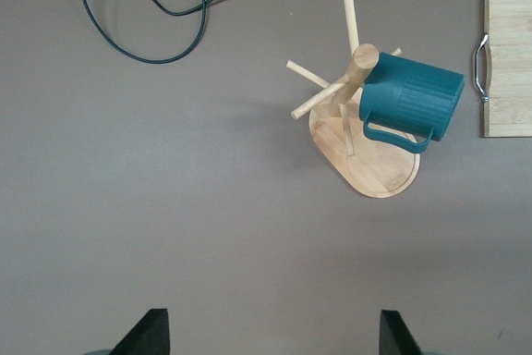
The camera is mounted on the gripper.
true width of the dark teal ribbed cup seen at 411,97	0.098 m
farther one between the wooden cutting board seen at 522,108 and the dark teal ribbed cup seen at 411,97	the wooden cutting board
